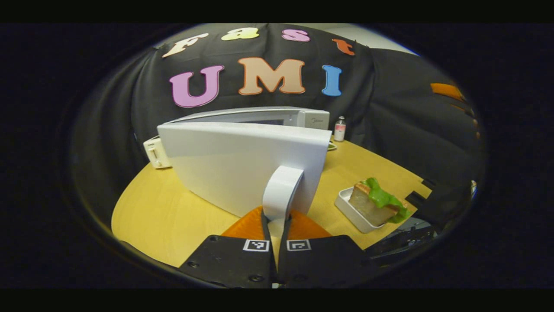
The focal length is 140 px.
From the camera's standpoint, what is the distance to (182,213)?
0.266 meters

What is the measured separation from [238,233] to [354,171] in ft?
1.560

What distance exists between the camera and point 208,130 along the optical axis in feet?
0.477

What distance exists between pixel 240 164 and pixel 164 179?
1.545 ft

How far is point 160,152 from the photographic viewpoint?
1.371 feet

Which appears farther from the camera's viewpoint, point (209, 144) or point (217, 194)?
point (217, 194)

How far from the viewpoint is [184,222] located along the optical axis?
241 mm

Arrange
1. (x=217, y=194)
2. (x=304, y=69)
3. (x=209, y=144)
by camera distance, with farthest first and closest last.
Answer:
(x=304, y=69), (x=217, y=194), (x=209, y=144)

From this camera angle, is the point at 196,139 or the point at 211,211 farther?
the point at 211,211

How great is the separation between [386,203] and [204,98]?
31.47 inches

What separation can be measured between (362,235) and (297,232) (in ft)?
0.765

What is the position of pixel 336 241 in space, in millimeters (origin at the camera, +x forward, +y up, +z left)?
(70, -63, -40)

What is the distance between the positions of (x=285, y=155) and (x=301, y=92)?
0.721 m

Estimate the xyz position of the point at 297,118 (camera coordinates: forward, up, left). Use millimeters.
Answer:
(336, 115, -53)

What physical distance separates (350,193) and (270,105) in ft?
1.995

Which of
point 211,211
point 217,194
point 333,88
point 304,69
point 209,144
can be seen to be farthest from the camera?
point 333,88

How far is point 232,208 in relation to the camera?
24.2 centimetres

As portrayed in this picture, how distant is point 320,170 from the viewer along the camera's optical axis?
0.116 m

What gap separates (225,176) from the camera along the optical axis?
181 millimetres

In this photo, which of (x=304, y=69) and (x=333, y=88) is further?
(x=333, y=88)

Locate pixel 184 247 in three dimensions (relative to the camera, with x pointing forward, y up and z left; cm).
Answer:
(17.5, -20.6, 18.8)

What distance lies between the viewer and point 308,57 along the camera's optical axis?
581mm

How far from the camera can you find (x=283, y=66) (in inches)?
22.83
